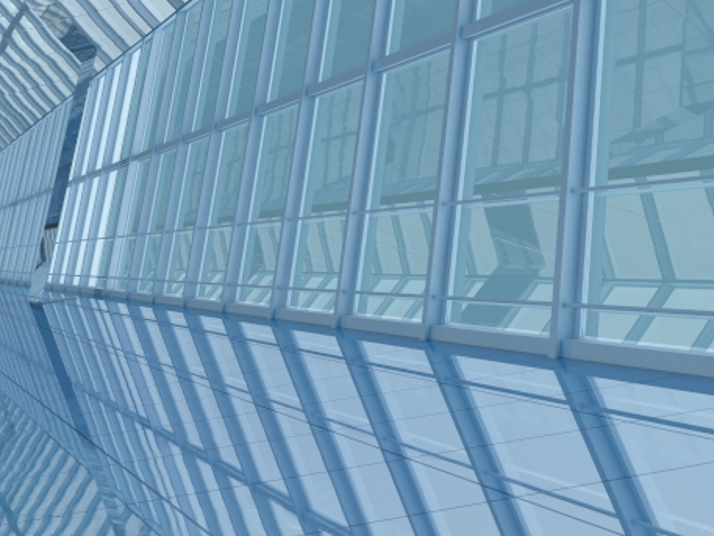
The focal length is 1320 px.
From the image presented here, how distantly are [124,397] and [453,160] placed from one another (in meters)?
3.27

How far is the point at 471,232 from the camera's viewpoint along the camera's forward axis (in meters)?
33.3

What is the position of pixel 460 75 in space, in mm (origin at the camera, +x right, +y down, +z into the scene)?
(840, -1468, 10798)

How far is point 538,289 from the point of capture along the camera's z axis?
3523 centimetres

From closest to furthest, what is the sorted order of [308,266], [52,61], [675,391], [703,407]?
[703,407], [675,391], [52,61], [308,266]

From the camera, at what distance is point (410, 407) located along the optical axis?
737 centimetres

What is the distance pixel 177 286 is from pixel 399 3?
886 cm

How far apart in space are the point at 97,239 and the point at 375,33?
12615mm

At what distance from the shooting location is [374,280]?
101 feet

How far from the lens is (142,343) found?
1310cm

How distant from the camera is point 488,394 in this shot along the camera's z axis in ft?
24.7

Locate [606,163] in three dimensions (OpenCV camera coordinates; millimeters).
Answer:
(6762, -2848, 38017)

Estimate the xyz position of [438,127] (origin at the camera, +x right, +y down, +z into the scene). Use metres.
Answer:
(2.01, -3.28, 33.22)

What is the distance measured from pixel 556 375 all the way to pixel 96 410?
2697mm

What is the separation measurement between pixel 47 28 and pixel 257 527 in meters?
15.4

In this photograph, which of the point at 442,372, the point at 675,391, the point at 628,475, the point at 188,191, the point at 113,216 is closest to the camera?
the point at 628,475

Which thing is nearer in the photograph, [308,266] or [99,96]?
[99,96]

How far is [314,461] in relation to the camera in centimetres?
610

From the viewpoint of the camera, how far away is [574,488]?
16.8 feet

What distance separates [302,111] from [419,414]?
7840 mm

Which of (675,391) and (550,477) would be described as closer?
(550,477)

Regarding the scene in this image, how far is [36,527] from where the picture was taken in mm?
5324

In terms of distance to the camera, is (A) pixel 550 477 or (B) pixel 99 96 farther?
(B) pixel 99 96
